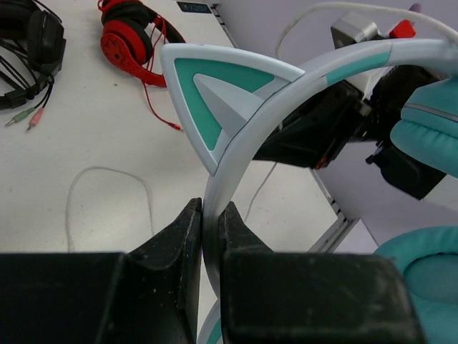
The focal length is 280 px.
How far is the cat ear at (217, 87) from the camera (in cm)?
10.1
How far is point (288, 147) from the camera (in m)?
0.318
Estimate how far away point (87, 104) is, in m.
0.476
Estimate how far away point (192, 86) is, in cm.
10.6
